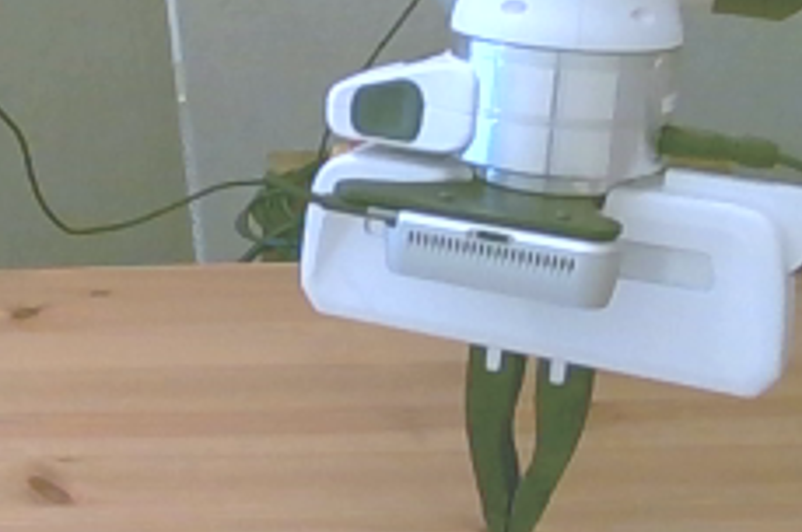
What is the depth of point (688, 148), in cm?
51.2
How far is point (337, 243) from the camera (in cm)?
57.2
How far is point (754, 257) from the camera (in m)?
0.501
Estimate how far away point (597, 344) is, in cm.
53.8
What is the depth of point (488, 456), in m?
0.581
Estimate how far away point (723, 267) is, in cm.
50.8
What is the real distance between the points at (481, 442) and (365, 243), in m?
0.098
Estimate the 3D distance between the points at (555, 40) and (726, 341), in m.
0.131
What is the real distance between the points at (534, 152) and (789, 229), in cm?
10.0
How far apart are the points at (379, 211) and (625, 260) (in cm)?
10.2
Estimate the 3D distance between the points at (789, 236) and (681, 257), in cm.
4.0
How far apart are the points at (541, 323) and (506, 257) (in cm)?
3.0
